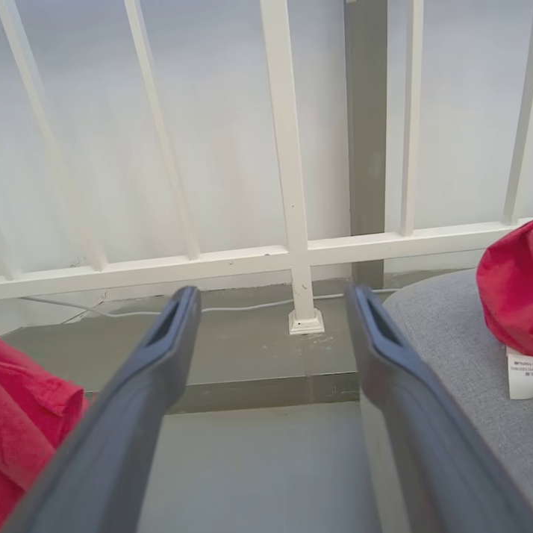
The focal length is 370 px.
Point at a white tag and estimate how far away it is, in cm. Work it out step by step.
Position in the image: (530, 378)
Opposite edges: (528, 356), (530, 398)
Size in pixels = sqrt((530 - 528)**2 + (398 - 356)**2) = 42 px
True size ~ 2.8 cm
Distance from the camera = focal length * true size / size in pixels = 370 * 2.8 / 42 = 24.7 cm
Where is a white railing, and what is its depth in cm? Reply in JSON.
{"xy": [301, 254], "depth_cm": 70.2}
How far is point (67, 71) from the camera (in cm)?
80.0
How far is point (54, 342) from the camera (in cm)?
87.2
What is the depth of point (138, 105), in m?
0.824
